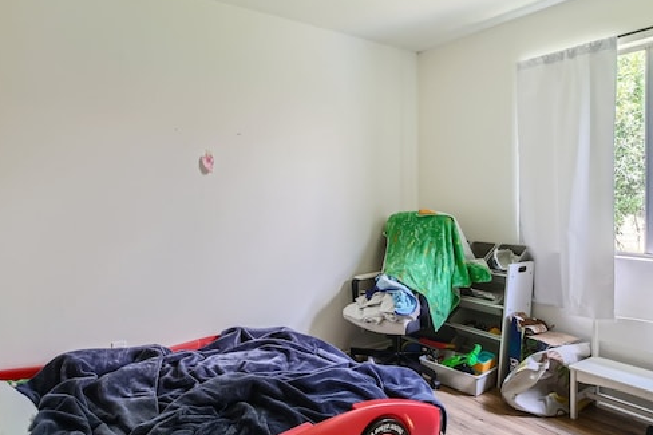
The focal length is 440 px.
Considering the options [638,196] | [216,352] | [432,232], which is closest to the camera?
[216,352]

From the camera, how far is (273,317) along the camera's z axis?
3.06 m

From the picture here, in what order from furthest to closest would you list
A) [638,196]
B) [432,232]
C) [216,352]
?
1. [432,232]
2. [638,196]
3. [216,352]

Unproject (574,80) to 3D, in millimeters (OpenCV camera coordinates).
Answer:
(1531, -850, 2866)

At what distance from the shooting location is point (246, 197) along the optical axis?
9.50 ft

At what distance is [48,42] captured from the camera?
2142mm

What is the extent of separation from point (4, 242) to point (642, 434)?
342 cm

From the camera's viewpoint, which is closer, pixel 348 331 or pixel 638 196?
pixel 638 196

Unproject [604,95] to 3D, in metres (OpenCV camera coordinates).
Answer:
(1.63, -0.72, 2.75)

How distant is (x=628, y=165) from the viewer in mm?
2743

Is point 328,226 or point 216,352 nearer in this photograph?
point 216,352

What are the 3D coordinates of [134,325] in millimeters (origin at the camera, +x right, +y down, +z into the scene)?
(-1104, 621, 2470)

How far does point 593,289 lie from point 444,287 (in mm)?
842

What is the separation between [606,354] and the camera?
283 centimetres

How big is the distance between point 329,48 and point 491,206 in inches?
66.8

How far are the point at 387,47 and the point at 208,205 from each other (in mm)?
2056

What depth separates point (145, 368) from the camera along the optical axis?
1969 mm

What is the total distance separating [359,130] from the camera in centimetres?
351

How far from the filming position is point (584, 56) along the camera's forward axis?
282cm

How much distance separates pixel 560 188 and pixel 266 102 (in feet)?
6.52

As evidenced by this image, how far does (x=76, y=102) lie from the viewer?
2.24 meters

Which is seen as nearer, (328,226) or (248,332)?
(248,332)

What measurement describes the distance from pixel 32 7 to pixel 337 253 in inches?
96.1
